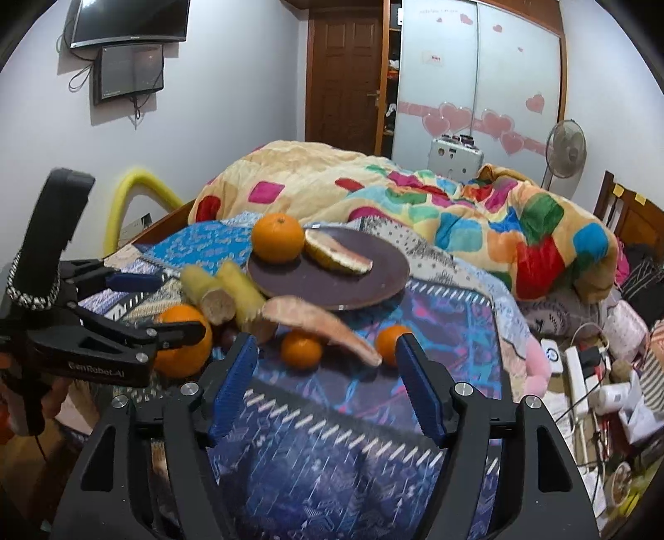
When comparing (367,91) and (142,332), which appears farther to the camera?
(367,91)

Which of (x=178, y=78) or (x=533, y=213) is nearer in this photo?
(x=533, y=213)

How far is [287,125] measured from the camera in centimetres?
234.7

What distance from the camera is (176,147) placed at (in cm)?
119.4

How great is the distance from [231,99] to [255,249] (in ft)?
5.956

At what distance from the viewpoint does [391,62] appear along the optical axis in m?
1.472

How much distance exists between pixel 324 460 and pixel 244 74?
7.318ft

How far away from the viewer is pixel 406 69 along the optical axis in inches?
56.62

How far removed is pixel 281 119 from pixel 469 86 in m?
1.781

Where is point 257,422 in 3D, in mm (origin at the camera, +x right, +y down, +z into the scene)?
(-48, 105, 159)

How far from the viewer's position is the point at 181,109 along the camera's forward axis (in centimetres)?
111.0

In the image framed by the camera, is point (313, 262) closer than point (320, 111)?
Yes

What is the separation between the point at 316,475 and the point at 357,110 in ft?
9.182

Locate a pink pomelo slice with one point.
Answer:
[320,322]

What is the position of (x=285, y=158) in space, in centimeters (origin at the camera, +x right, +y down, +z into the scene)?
(-12.6, -38.3, 77.3)

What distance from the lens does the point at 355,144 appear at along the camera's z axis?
2.438 m

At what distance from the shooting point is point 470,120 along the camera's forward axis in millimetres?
1467

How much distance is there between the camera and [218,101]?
1.362 meters
